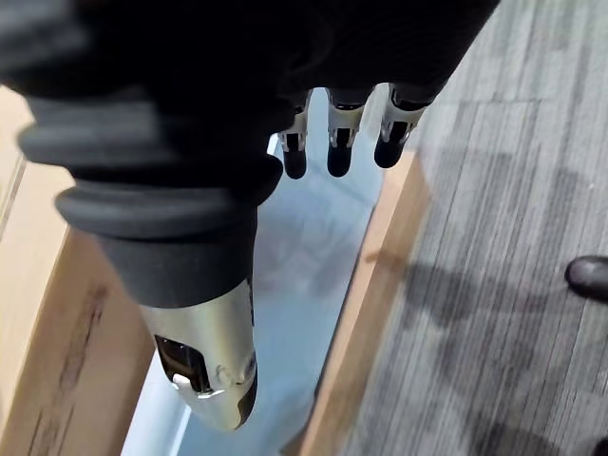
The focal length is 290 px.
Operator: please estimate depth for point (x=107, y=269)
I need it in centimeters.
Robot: 14.2 cm.
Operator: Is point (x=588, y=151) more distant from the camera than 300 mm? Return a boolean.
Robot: True
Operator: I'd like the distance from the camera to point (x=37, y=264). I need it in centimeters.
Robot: 12.9 cm.
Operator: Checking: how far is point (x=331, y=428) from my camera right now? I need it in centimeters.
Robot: 49.2 cm.
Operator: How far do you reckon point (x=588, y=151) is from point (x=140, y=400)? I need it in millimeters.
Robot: 694 mm.
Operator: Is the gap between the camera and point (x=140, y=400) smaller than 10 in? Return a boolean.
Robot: True
